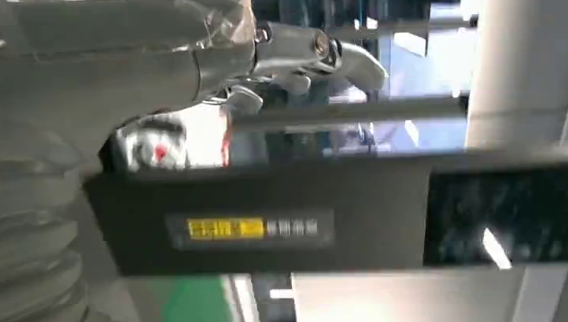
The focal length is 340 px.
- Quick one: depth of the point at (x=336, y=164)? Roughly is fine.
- 35 centimetres
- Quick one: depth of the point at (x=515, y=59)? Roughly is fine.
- 156 centimetres
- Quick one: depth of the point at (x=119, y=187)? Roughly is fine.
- 38 centimetres
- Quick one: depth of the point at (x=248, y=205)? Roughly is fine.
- 37 centimetres
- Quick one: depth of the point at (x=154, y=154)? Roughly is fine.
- 45 centimetres
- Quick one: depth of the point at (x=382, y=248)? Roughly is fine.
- 36 centimetres
